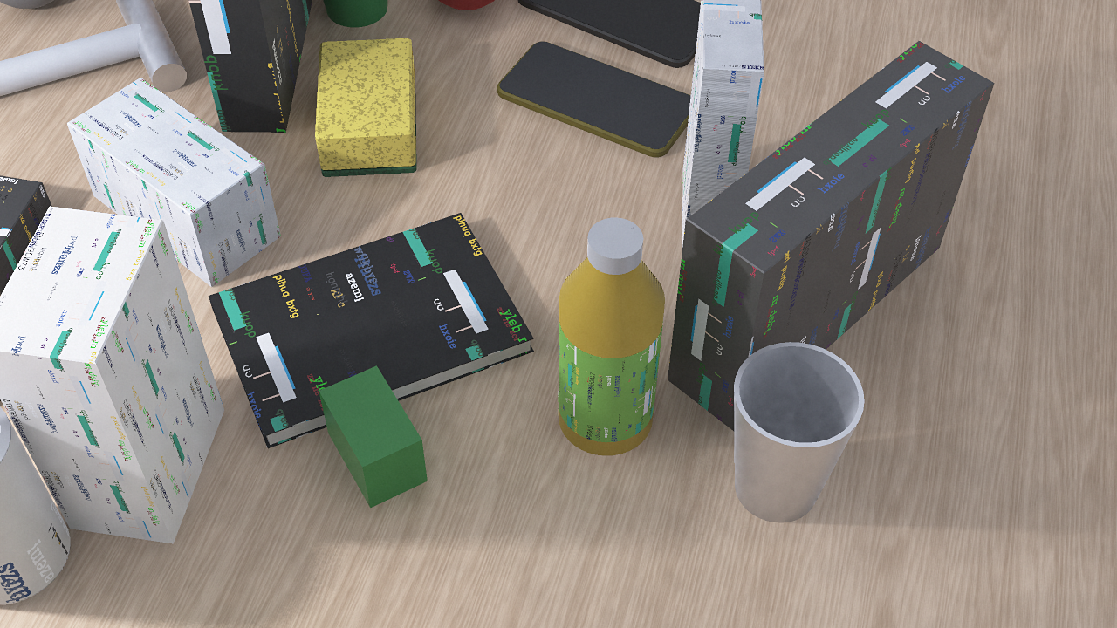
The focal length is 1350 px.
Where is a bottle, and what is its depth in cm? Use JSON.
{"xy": [609, 343], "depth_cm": 75.2}
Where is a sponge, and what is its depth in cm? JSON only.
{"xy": [366, 107], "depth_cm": 98.0}
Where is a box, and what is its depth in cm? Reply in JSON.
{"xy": [825, 222], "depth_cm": 75.8}
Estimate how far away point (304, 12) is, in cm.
109.0
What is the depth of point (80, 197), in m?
0.978
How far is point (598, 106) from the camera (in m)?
1.030
